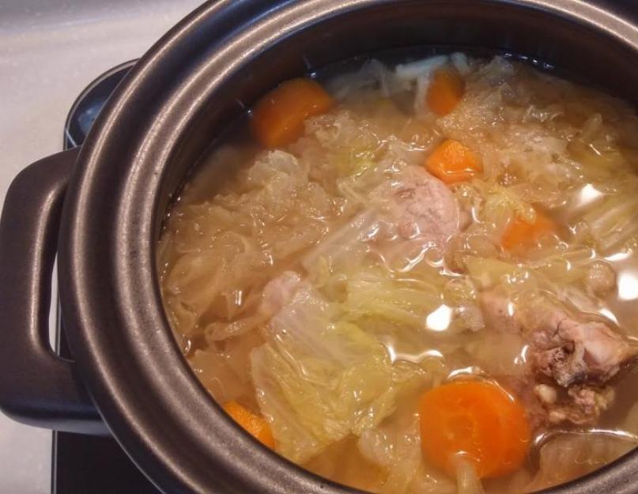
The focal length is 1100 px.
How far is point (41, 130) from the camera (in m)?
0.541
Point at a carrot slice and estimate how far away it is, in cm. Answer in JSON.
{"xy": [473, 428], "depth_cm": 38.2}
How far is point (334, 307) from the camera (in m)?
0.399
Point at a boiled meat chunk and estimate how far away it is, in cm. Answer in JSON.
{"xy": [418, 207], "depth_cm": 41.9}
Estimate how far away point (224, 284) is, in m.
0.414
